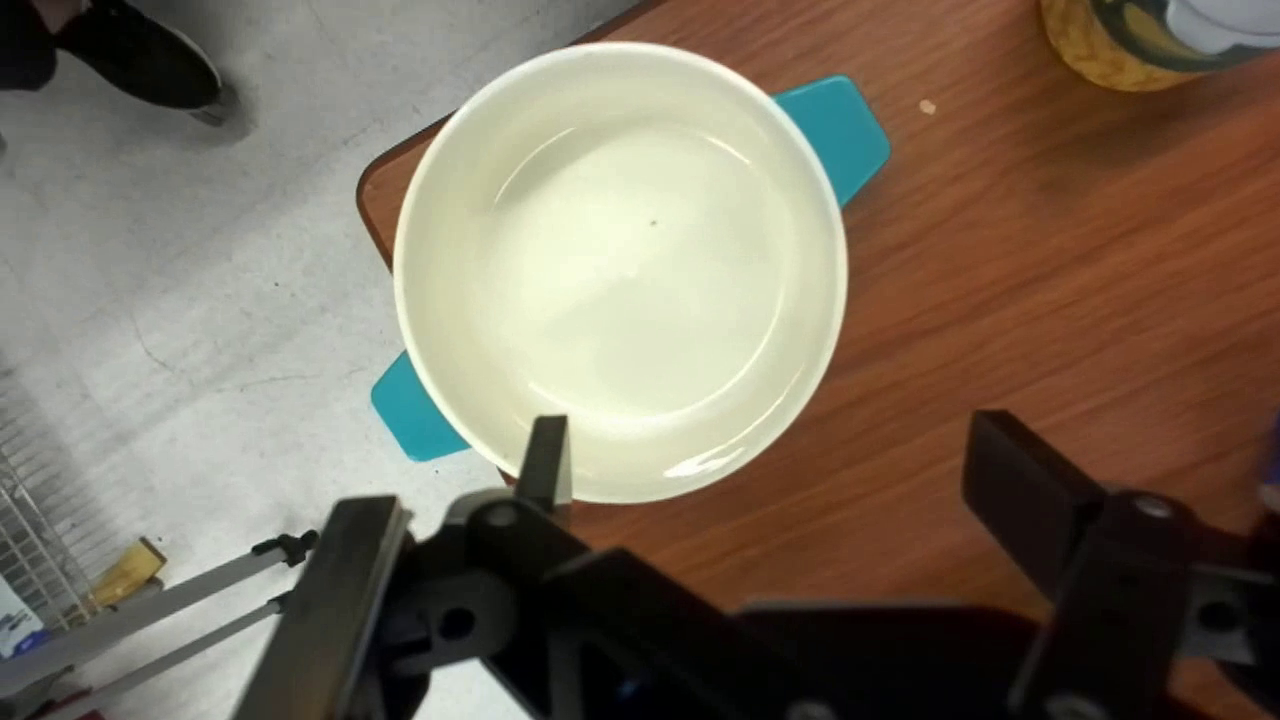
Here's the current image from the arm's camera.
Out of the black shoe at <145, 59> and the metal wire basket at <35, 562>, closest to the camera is the black shoe.
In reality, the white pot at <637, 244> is 12.6 cm wide.
